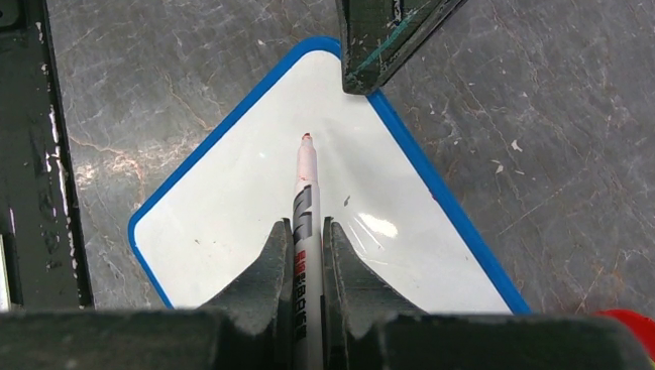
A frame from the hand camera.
est. distance the white marker @ (x=306, y=201) to the spot at pixel (x=170, y=226):
148 mm.
